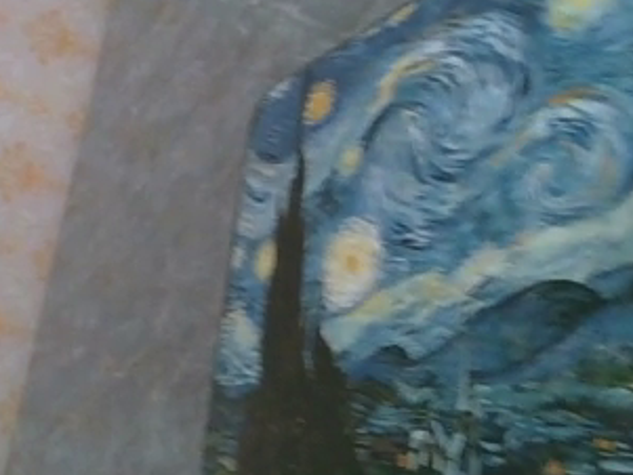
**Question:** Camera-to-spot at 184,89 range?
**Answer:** 53.0 cm

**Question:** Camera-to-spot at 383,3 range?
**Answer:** 36.6 cm

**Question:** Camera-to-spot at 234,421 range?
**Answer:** 22.7 cm

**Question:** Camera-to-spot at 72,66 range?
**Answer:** 78.1 cm

